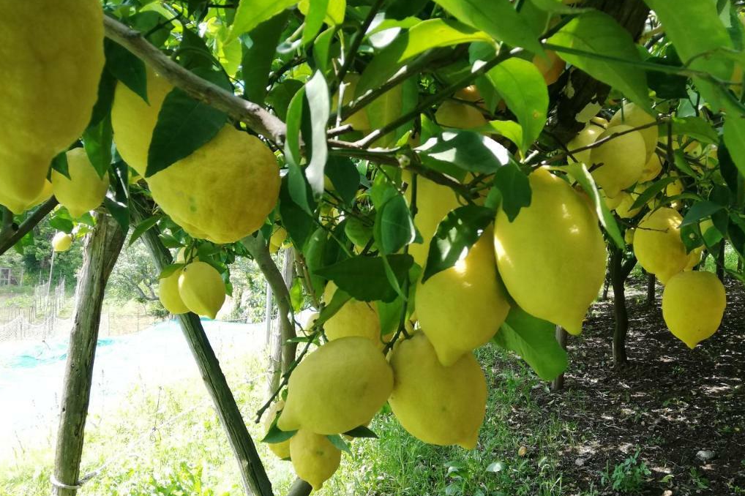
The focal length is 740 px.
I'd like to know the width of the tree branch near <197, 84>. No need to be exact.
Approximately 14 millimeters.
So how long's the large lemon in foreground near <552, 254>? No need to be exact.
Approximately 126 millimeters.
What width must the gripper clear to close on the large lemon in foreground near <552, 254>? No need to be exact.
Approximately 85 millimeters.
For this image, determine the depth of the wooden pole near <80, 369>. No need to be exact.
Approximately 2441 millimeters.
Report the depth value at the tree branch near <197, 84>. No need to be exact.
Approximately 469 millimeters.
